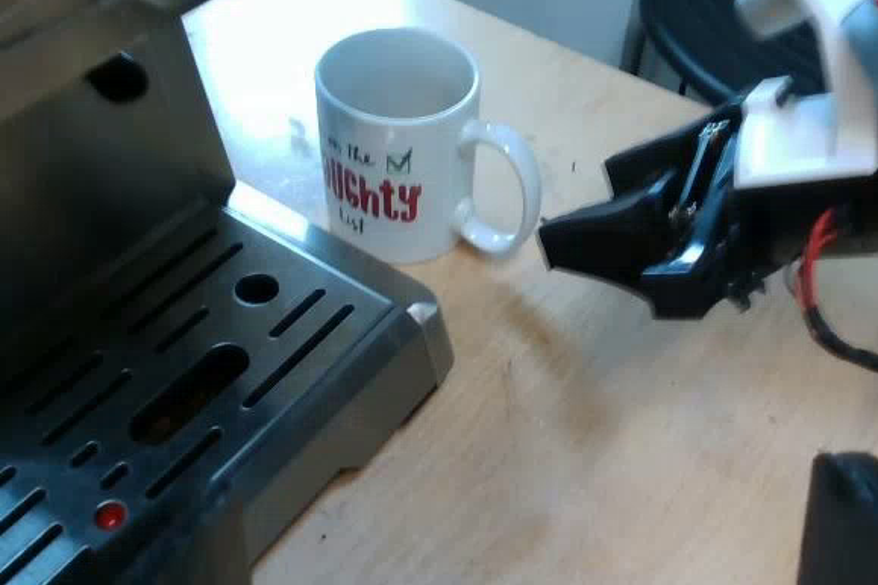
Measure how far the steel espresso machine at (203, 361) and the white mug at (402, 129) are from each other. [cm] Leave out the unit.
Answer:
13.9
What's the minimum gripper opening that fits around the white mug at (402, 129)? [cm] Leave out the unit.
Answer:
9.7
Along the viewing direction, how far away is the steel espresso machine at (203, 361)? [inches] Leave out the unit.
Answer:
14.5
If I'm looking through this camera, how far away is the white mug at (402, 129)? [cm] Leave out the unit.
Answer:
42.2
